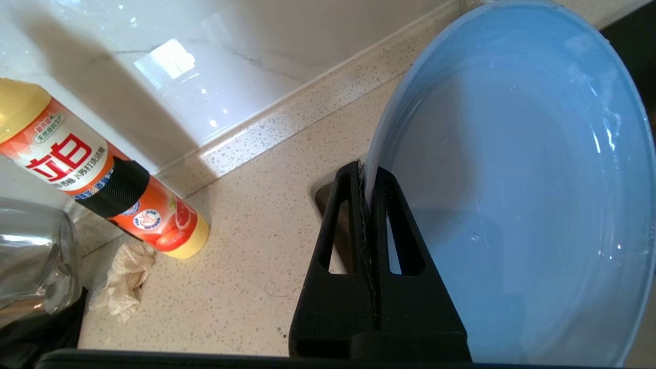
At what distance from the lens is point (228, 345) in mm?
288

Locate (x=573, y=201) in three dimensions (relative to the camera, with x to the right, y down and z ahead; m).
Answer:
(0.148, 0.006, 0.197)

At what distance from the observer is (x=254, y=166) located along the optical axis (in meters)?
0.44

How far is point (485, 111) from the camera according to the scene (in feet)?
0.56

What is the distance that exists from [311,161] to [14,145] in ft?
0.87

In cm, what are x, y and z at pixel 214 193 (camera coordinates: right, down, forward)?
(-15.0, 0.5, 43.3)

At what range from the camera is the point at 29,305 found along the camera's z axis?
0.35m

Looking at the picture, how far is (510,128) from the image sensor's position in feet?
0.59

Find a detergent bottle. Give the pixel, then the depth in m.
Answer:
[102,179], 0.277 m

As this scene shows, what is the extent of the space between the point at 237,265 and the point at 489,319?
24.4 centimetres

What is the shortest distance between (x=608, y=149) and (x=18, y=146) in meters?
0.39

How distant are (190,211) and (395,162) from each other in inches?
11.34

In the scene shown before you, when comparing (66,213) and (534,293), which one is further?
(66,213)

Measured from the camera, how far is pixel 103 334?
350mm

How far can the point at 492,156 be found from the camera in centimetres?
17.8

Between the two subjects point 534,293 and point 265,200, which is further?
point 265,200

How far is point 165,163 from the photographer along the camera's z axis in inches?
16.23

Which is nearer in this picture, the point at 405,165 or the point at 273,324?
the point at 405,165
